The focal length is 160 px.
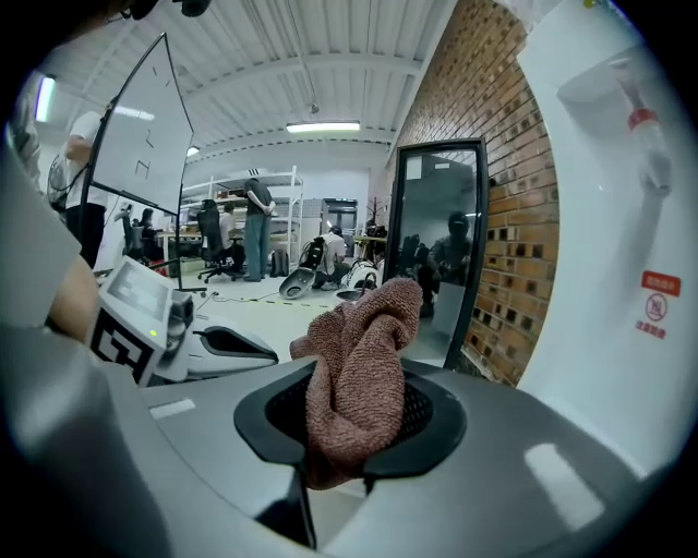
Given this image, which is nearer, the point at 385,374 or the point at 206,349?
the point at 385,374

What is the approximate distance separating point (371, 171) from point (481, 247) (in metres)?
3.649

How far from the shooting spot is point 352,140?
2954 millimetres

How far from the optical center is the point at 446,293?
0.588 metres

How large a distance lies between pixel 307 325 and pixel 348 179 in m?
3.475

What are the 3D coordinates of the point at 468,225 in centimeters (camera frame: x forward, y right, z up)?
(51.4, 43.3, 18.2)

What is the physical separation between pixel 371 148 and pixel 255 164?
2.744 meters

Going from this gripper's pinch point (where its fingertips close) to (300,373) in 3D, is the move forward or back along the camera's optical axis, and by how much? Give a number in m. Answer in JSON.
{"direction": "back", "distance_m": 0.031}

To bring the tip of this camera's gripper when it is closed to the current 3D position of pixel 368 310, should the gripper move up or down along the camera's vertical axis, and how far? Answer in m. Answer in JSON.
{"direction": "up", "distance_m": 0.033}

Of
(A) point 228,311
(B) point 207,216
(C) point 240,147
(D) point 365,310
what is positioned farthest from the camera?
(C) point 240,147

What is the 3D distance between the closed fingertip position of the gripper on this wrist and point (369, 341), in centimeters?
4.2

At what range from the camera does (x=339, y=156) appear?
3201 millimetres

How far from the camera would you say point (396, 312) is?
3.47 inches

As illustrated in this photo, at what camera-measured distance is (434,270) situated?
61.2 centimetres

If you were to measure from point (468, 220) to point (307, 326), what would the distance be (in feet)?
3.715

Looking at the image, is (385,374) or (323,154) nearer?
(385,374)

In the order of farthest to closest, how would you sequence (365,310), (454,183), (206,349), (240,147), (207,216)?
(240,147) → (207,216) → (454,183) → (206,349) → (365,310)

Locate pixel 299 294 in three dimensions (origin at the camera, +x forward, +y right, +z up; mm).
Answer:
(1716, -551, -220)

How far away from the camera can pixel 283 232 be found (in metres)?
2.926

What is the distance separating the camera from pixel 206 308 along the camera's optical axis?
3.741 ft

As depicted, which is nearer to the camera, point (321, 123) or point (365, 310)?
point (365, 310)

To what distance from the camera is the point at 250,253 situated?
7.050 ft

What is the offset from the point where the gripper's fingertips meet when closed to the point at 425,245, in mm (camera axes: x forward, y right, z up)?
(519, 312, 169)

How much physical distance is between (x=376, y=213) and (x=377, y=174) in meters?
0.908

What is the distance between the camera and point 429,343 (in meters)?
0.639

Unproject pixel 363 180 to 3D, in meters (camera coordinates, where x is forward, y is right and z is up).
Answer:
(3.475, 0.304, 2.172)

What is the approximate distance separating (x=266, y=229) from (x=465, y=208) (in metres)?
2.468
